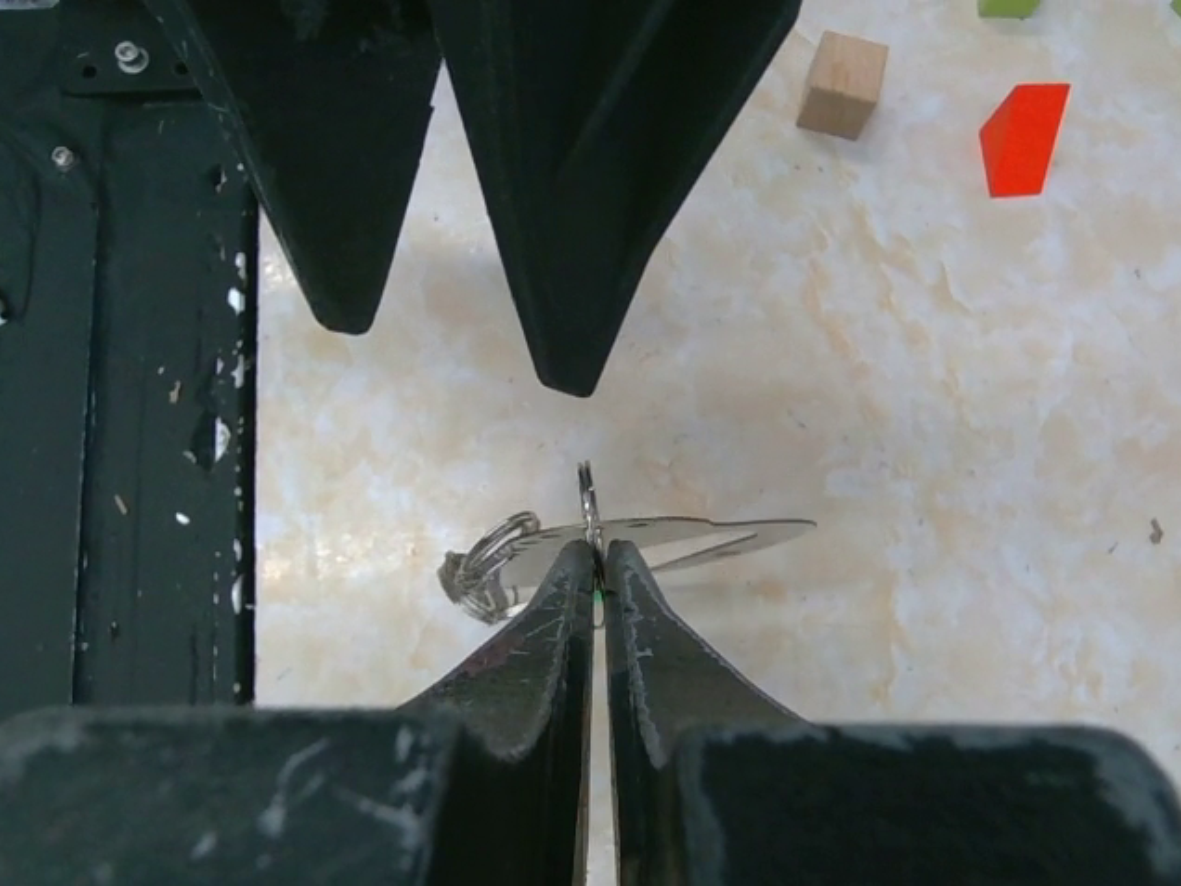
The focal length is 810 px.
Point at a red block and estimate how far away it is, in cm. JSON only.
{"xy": [1020, 130], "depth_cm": 35.5}
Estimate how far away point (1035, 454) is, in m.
0.350
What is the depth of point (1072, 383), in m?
0.357
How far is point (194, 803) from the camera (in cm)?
3.1
